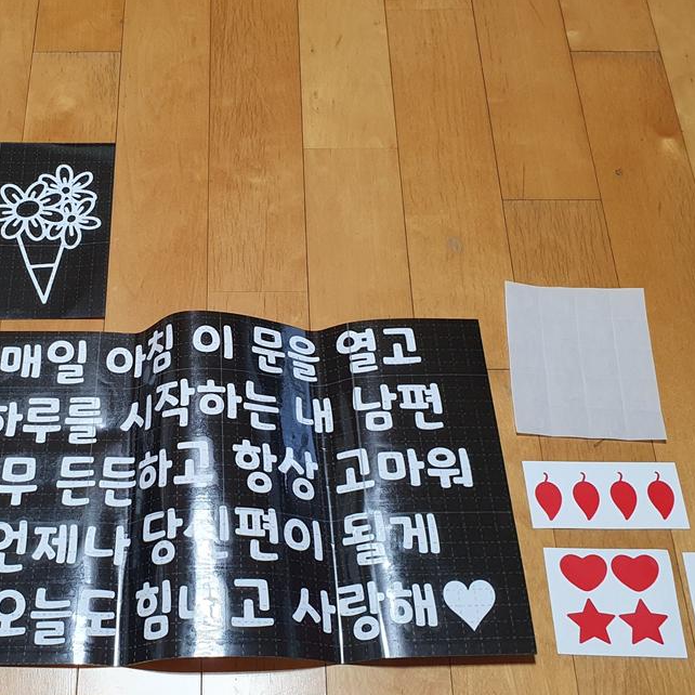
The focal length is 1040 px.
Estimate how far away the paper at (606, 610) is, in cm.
64.4
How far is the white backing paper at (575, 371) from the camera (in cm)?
72.4
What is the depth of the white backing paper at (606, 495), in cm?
67.8
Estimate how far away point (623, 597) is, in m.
0.642
